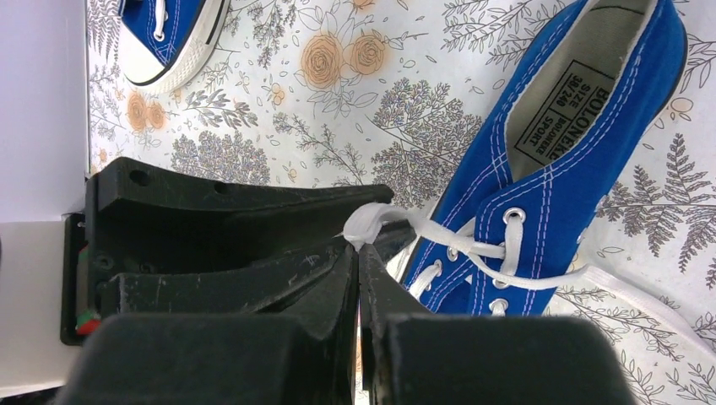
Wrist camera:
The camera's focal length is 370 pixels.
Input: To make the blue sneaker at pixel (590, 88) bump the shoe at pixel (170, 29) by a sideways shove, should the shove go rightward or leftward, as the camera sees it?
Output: leftward
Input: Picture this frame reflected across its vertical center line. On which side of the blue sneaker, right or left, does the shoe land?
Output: right
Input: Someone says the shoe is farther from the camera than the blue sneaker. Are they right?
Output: yes
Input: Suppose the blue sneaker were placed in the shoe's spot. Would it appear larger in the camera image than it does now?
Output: no
